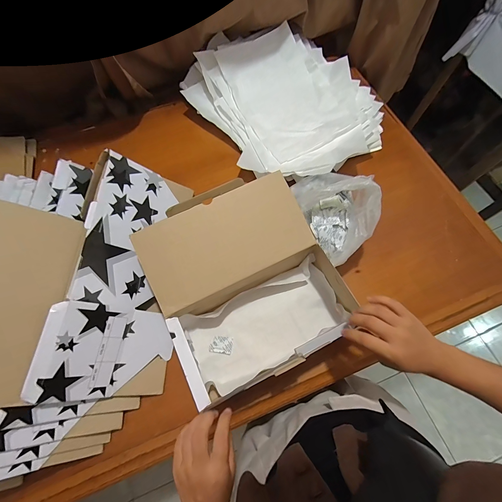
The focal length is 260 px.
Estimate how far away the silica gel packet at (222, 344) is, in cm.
48.3
